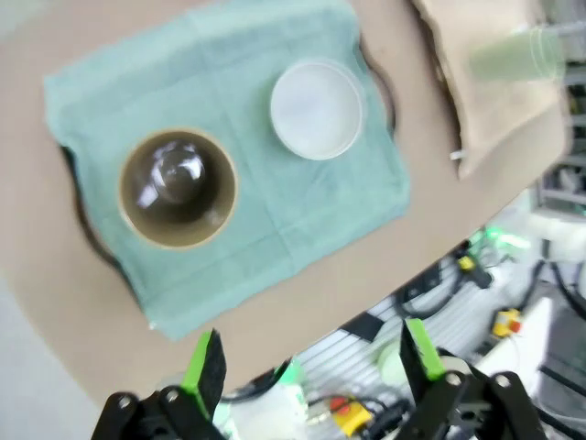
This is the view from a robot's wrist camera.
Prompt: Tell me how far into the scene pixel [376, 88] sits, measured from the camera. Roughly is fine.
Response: Roughly 43 cm from the viewpoint.

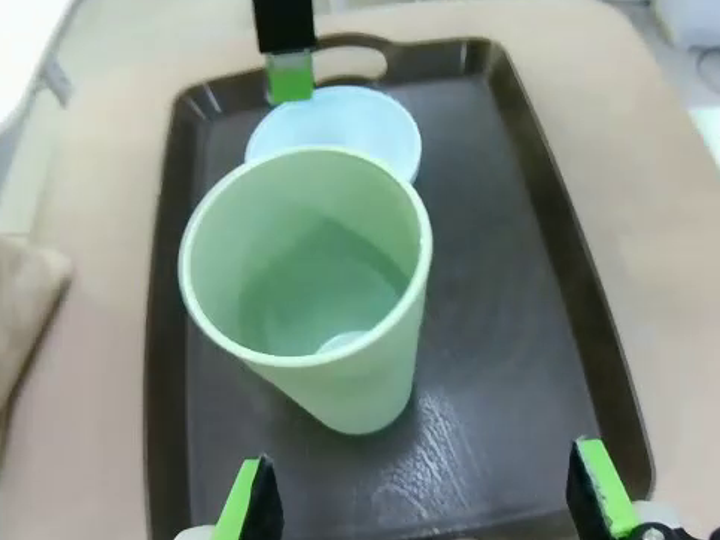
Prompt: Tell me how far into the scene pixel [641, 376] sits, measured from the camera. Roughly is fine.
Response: Roughly 31 cm from the viewpoint.

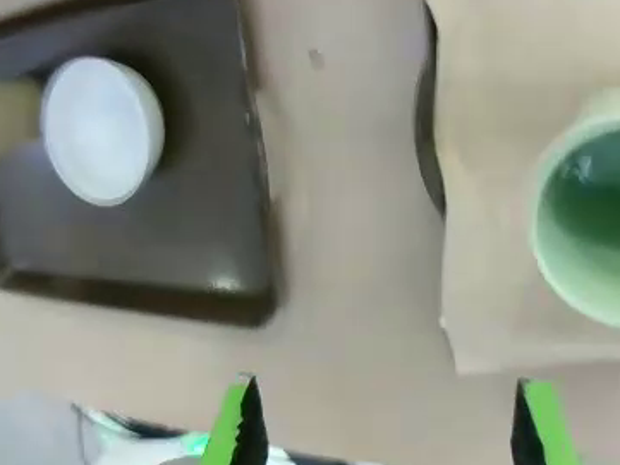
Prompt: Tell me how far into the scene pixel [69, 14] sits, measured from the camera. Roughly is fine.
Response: Roughly 51 cm from the viewpoint.

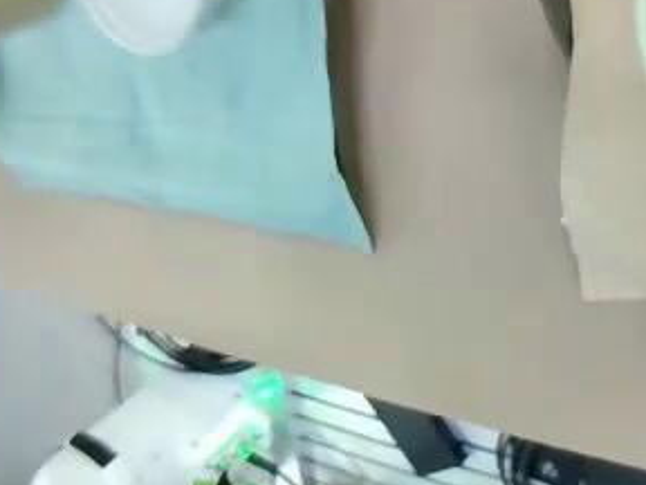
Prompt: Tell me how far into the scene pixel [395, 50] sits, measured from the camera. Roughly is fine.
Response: Roughly 44 cm from the viewpoint.

